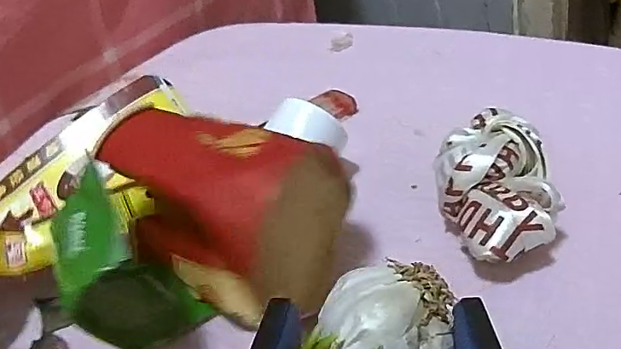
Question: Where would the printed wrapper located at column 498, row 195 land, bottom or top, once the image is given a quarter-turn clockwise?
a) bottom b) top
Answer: a)

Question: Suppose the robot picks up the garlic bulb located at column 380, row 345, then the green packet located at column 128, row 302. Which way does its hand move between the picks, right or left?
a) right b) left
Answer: b)

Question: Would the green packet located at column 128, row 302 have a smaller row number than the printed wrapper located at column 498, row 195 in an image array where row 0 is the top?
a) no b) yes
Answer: a)

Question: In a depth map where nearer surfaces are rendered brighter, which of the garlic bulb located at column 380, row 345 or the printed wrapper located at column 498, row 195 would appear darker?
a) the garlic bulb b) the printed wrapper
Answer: b)

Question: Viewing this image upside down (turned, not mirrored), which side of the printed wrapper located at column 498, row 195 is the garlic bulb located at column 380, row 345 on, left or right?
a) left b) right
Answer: b)

